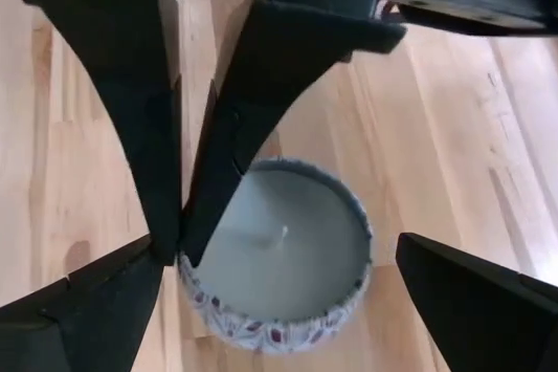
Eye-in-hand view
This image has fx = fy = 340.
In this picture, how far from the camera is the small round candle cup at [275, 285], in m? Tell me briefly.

0.074 m.

